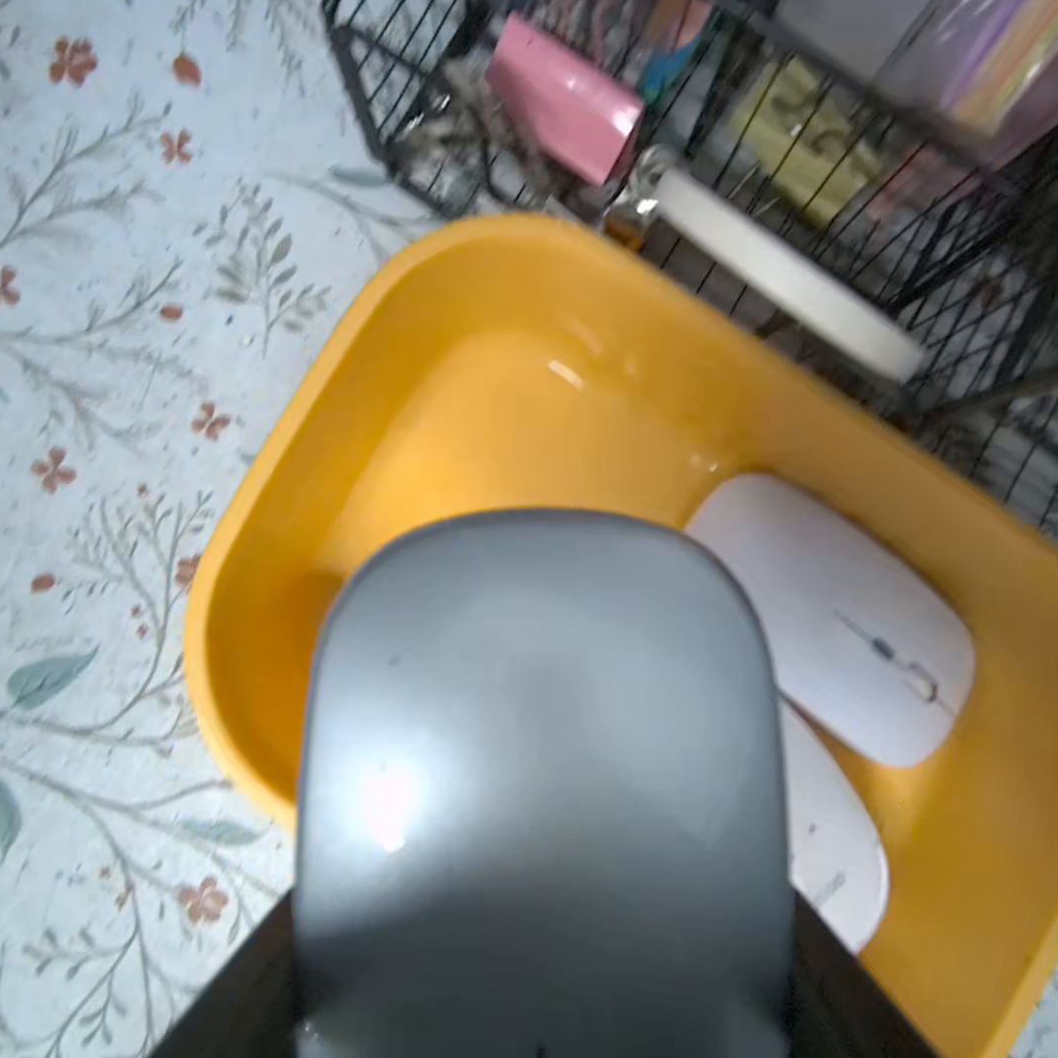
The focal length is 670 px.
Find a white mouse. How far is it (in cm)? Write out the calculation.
Location: (873, 653)
Edge pixels: (703, 504), (952, 725)
Size in pixels = sqrt((952 - 703)**2 + (725 - 504)**2) = 333 px
True size ~ 10.8 cm
Depth = focal length * true size / size in pixels = 670 * 10.8 / 333 = 21.7 cm
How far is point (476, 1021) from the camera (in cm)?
6.9
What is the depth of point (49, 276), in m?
0.233
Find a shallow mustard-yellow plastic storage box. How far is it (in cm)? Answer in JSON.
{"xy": [522, 371], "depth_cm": 24.2}
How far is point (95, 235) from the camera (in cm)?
23.4
